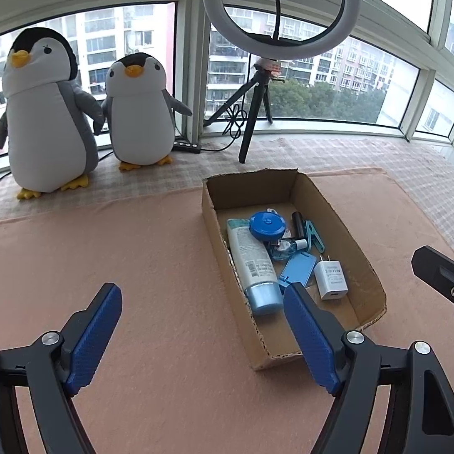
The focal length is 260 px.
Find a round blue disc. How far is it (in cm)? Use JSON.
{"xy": [265, 226], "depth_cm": 32.1}
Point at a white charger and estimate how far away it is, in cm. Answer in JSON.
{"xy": [331, 276], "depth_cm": 28.7}
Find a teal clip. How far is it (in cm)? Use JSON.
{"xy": [312, 234], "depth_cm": 35.1}
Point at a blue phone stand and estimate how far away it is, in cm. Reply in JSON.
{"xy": [298, 268], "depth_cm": 31.9}
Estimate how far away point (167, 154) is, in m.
0.472
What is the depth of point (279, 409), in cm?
20.2
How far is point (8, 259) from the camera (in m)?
0.302
